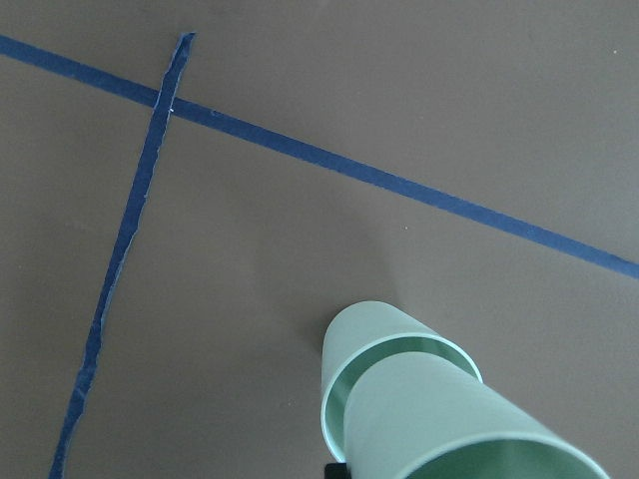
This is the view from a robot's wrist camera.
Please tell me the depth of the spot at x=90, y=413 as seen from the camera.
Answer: 10.6 in
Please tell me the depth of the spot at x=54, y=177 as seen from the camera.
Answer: 9.6 in
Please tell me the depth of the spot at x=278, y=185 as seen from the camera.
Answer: 10.0 in
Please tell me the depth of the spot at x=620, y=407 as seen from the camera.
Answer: 12.1 in
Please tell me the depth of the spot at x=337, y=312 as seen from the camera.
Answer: 10.8 in
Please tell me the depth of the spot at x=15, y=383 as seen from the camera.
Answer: 10.3 in
